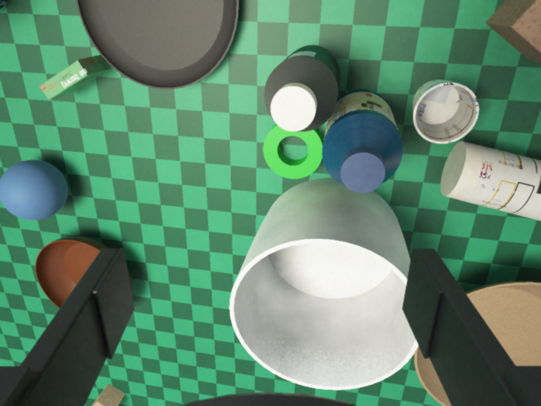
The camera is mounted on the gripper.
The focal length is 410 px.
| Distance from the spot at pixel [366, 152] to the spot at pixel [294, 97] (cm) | 6.1 |
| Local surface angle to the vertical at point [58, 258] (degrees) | 53 |
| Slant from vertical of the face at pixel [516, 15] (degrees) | 1 |
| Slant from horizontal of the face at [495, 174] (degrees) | 26 |
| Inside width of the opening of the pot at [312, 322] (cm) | 15.8 |
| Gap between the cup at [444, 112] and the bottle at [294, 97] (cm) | 6.6 |
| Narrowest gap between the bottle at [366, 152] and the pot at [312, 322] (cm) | 3.0 |
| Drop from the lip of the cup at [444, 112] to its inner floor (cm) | 4.0 |
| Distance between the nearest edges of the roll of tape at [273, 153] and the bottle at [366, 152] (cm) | 0.9 |
